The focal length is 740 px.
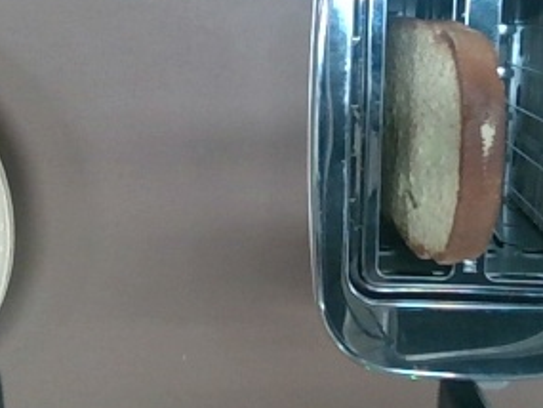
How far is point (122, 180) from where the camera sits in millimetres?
552

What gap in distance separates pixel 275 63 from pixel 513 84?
173 mm

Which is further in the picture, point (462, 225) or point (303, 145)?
point (303, 145)

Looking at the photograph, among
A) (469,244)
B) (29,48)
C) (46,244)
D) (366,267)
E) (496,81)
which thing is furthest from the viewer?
(46,244)

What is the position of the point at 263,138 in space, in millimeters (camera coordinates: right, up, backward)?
(-5, 48, -535)

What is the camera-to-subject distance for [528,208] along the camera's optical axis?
16.44 inches

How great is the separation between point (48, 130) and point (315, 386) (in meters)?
0.280

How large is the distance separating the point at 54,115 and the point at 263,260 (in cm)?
18.9

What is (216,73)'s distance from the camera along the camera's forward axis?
52.5 centimetres

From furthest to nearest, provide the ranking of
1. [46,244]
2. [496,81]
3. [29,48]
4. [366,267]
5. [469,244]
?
[46,244]
[29,48]
[366,267]
[469,244]
[496,81]

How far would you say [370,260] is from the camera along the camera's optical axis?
0.362 m

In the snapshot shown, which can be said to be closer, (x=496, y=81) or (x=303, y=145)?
(x=496, y=81)

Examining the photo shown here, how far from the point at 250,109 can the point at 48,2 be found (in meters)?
0.165

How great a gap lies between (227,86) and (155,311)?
18.2 centimetres

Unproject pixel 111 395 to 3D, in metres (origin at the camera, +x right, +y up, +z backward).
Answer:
(-0.126, -0.149, -0.597)

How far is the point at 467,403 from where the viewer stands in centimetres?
13.8

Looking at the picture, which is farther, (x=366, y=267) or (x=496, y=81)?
(x=366, y=267)

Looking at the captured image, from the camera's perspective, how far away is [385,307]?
365 mm

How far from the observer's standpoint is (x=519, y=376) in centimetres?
37.2

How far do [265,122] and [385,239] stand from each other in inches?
7.30

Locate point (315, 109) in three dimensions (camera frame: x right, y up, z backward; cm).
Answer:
(2.1, 4.5, -35.0)

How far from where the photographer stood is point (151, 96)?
0.534 m

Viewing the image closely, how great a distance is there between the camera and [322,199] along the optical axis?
35.7cm
